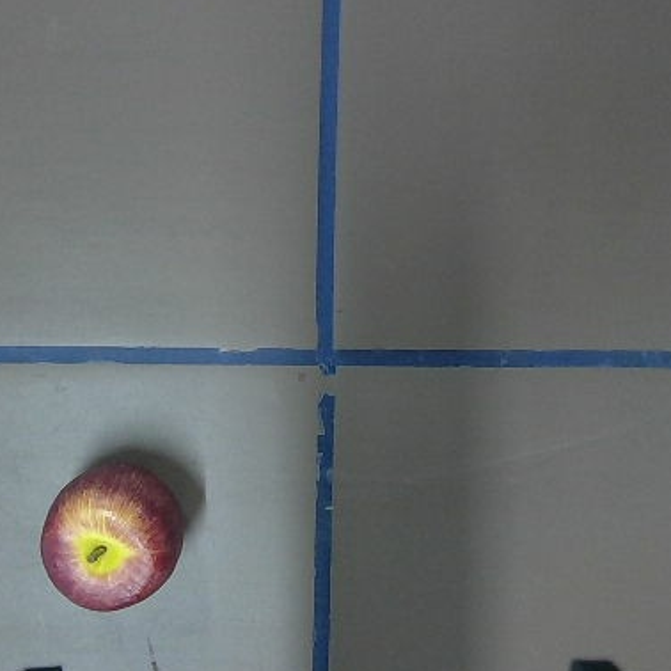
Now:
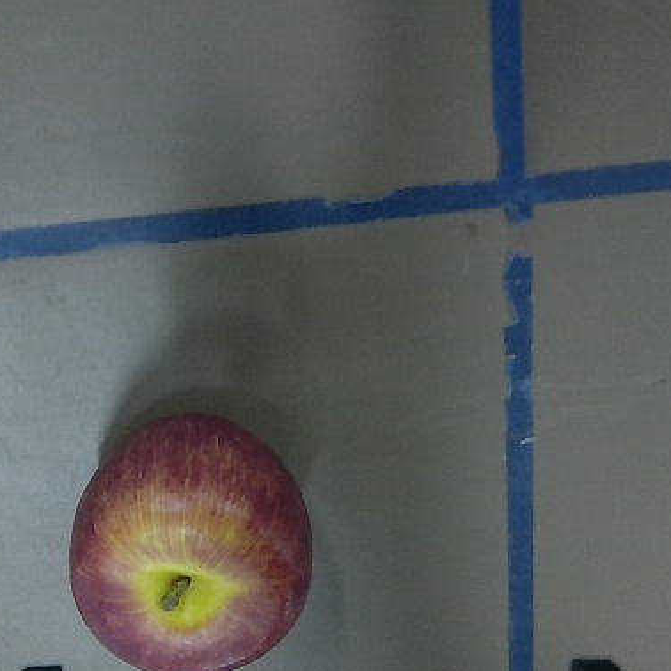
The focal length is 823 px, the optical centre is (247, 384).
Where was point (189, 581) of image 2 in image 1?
[105, 549]
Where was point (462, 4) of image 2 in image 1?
[298, 256]
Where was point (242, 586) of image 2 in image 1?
[132, 552]
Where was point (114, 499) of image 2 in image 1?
[71, 494]
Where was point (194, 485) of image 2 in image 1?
[114, 490]
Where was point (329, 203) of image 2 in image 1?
[221, 351]
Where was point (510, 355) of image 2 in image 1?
[320, 453]
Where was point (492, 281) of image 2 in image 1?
[310, 407]
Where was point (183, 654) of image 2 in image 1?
[96, 590]
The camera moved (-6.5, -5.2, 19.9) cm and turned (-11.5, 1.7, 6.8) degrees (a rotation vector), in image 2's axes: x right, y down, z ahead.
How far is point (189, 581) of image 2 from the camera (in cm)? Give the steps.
In image 1: (105, 549)
Lens distortion: small
Corrected for the turn = (105, 549) rotated by (11.5, -1.7, -6.8) degrees = (94, 399)
Shift in y = 399 - 581 = -182 px
Pixels from centre = 399 - 384 = 15 px
Depth = (focal length * move down - pixels from centre * move ahead) / shift = (823 * (-5.2) - 15 * 19.9) / (-182) = (-4279.6 - 298.5) / (-182) = -4578.1 / (-182) = 25.2 cm
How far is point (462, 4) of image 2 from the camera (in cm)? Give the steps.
In image 1: (298, 256)
Lens distortion: small
Corrected for the turn = (298, 256) rotated by (11.5, -1.7, -6.8) degrees = (249, 75)
Shift in x = 249 - 462 = -213 px
Pixels from centre = 249 - 247 = 2 px
Depth = (focal length * move right - pixels from centre * move ahead) / shift = (823 * (-6.5) - 2 * 19.9) / (-213) = (-5349.5 - 39.8) / (-213) = -5389.3 / (-213) = 25.3 cm
